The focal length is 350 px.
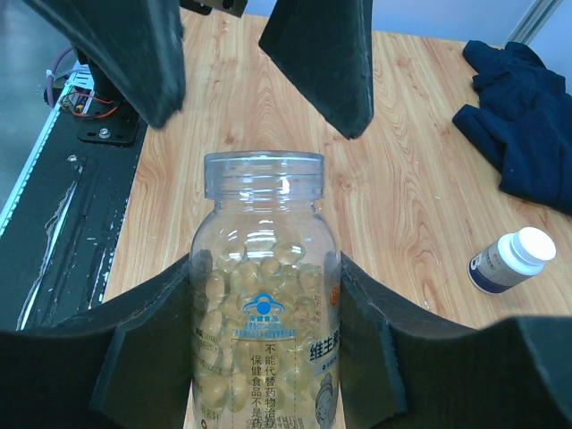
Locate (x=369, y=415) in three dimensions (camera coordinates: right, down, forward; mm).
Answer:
(20, 47, 80)

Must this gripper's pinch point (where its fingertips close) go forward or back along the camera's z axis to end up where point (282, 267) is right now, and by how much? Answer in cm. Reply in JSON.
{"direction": "back", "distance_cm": 5.5}

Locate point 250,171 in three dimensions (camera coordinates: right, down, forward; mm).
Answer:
(-9, -11, 97)

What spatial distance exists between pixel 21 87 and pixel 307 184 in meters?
0.563

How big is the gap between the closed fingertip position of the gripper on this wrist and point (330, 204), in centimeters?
31.4

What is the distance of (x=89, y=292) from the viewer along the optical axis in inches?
13.80

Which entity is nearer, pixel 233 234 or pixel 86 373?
pixel 86 373

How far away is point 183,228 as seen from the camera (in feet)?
1.331

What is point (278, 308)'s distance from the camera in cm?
9.5

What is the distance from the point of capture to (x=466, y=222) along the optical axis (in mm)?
470

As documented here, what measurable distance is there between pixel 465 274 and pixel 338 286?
384mm

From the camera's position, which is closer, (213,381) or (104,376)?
(104,376)

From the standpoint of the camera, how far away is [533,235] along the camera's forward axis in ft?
1.178

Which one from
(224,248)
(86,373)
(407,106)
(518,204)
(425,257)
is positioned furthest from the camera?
(407,106)

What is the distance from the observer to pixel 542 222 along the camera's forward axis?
0.489m

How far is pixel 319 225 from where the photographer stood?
10.3 centimetres

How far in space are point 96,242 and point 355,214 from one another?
1.012 feet

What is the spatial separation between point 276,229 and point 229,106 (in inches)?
18.50

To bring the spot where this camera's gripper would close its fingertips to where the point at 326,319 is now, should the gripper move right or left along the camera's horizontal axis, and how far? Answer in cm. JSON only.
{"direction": "right", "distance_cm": 1.9}

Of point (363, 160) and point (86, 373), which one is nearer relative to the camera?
point (86, 373)

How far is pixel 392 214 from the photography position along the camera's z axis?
46.0 cm

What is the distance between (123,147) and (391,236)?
0.367 metres

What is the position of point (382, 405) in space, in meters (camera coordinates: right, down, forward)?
(0.020, 0.039, 0.070)

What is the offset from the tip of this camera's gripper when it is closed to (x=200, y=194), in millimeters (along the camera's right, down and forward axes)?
(-97, -42, 286)

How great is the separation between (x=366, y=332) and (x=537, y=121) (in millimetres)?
629

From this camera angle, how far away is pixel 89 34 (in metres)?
0.086

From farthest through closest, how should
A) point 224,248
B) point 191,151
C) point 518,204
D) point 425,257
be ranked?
point 518,204
point 191,151
point 425,257
point 224,248
